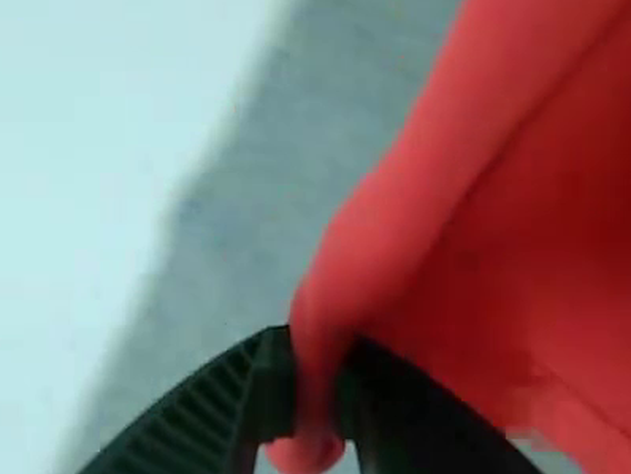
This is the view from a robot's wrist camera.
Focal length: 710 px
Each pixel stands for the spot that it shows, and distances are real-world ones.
As the crow flies, point (7, 251) to point (330, 203) is sixteen centimetres.
From the viewpoint of this photo, point (165, 89) is thirty-three centimetres away.
Between point (370, 3) and point (184, 40), the distance is nine centimetres.
The photo places point (290, 124) at a depth of thirty-three centimetres.
